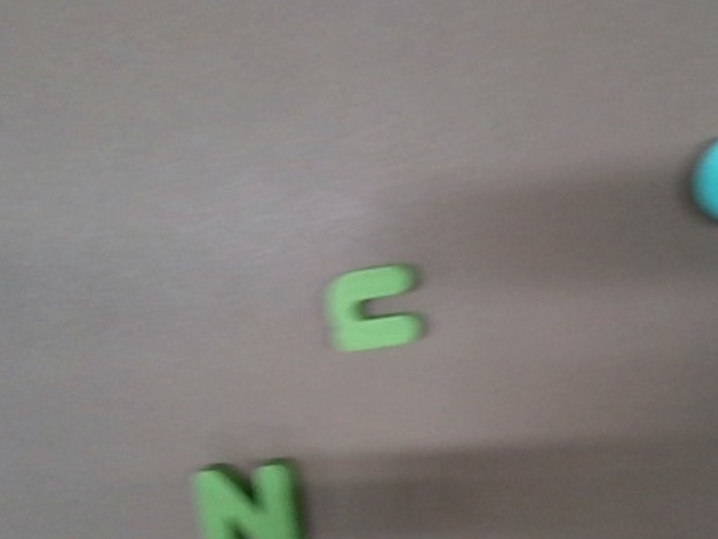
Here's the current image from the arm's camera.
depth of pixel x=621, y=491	20 centimetres
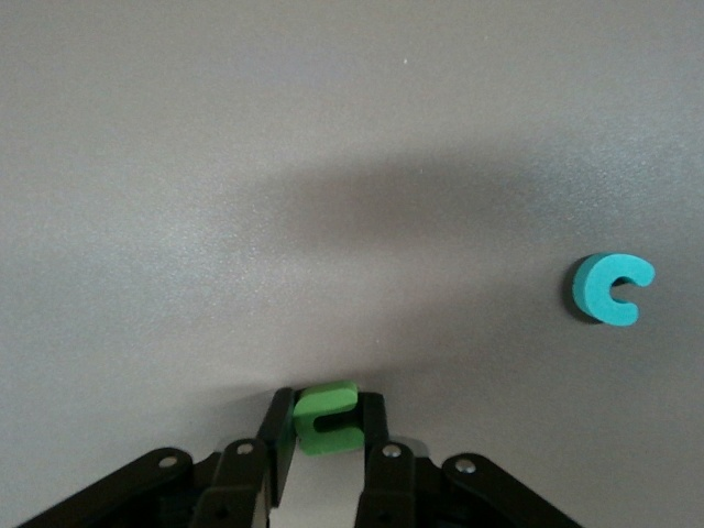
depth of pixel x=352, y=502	16 centimetres
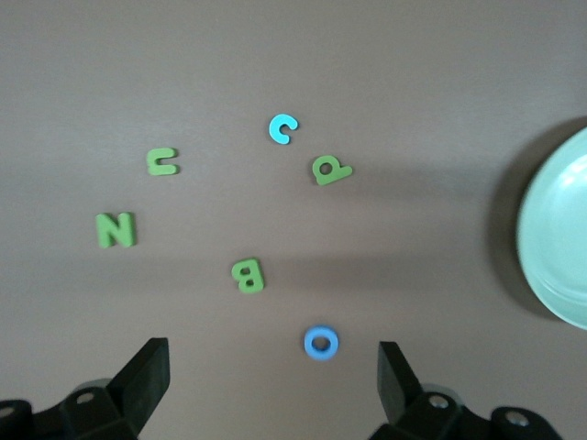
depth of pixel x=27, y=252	33 centimetres
